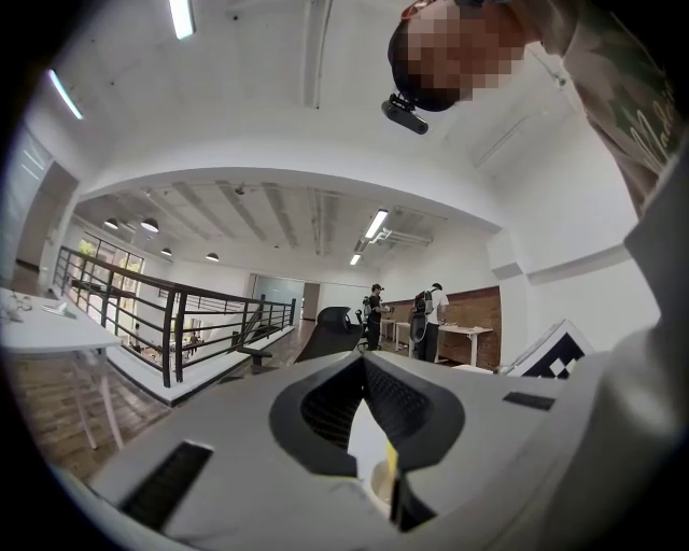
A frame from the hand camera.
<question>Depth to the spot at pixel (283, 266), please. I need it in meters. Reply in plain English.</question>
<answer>The spot at pixel (283, 266) appears at a camera distance of 5.129 m.</answer>
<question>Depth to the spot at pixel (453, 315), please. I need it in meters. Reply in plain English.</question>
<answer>The spot at pixel (453, 315) appears at a camera distance of 2.636 m.</answer>
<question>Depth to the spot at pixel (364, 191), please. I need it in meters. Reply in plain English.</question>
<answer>The spot at pixel (364, 191) appears at a camera distance of 1.414 m.</answer>
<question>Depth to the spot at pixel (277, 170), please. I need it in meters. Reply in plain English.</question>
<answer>The spot at pixel (277, 170) appears at a camera distance of 1.194 m.</answer>
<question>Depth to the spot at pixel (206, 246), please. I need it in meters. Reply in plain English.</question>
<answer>The spot at pixel (206, 246) appears at a camera distance of 4.692 m.</answer>
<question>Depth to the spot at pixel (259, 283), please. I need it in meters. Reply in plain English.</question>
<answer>The spot at pixel (259, 283) appears at a camera distance of 5.195 m.</answer>
